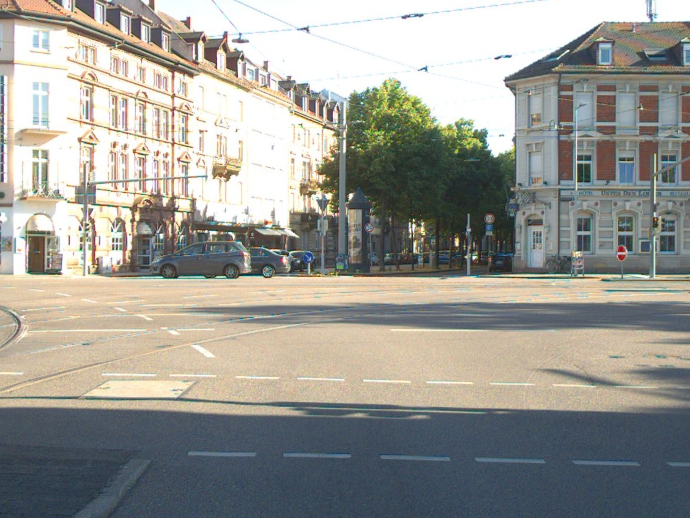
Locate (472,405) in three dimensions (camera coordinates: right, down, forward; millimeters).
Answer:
(1186, 1295, 9187)

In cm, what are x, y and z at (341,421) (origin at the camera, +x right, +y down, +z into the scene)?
(-3, 129, 827)

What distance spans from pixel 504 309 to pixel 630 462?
14.6 meters

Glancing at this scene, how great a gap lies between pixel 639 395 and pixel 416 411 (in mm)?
2672

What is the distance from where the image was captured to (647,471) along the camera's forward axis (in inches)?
267

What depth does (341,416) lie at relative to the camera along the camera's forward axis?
8.53 m

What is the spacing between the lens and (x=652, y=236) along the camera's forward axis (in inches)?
2076

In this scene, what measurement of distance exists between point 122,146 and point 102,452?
61181 mm

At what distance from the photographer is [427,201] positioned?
75206mm

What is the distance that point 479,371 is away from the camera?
11.5 m

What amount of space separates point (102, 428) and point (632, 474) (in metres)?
3.98

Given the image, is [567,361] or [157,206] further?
[157,206]

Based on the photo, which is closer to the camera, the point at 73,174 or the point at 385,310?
the point at 385,310

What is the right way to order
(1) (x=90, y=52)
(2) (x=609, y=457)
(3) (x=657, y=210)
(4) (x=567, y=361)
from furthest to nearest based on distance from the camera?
1. (1) (x=90, y=52)
2. (3) (x=657, y=210)
3. (4) (x=567, y=361)
4. (2) (x=609, y=457)

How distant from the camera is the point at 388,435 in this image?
7.86 m

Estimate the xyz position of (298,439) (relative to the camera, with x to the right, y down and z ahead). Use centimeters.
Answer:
(-35, 131, 755)

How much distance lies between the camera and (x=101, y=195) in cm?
6305

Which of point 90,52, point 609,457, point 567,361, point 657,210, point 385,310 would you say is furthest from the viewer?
point 90,52

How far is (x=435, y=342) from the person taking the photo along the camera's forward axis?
581 inches

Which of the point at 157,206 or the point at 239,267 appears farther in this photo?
the point at 157,206

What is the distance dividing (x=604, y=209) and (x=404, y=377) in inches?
1934

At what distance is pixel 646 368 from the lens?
39.7ft

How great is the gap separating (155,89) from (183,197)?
8.25 metres
